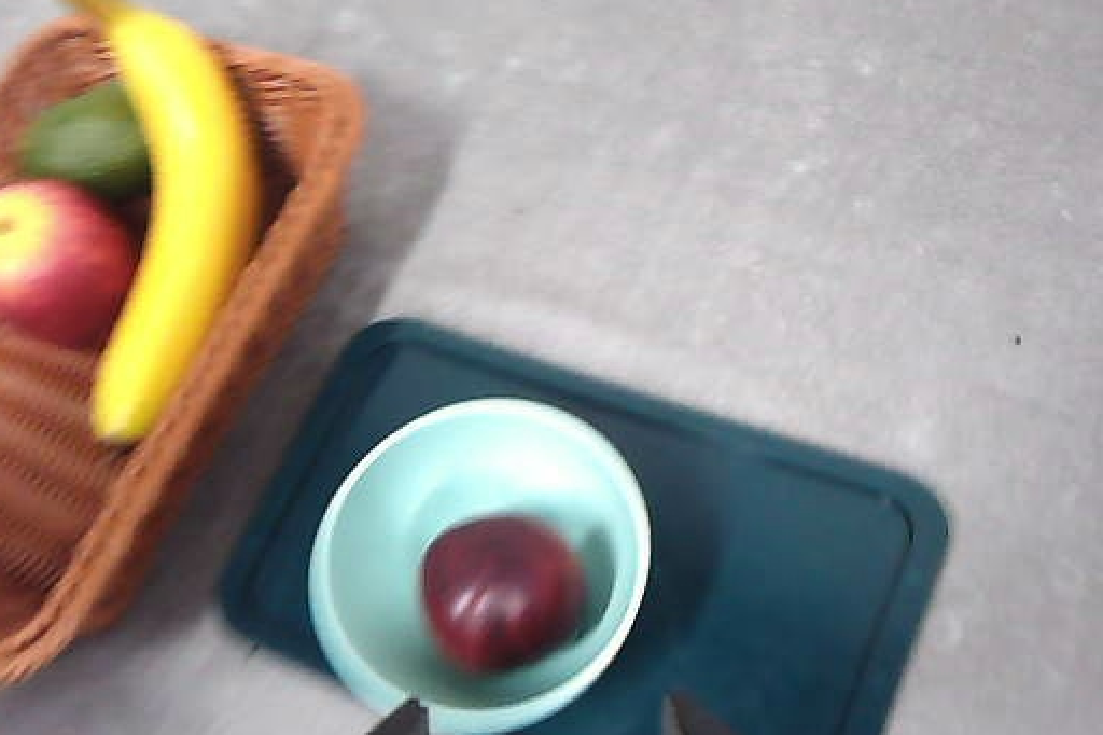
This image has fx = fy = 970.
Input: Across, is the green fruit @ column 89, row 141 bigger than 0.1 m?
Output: No.
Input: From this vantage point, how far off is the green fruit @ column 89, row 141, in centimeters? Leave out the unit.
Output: 43.8
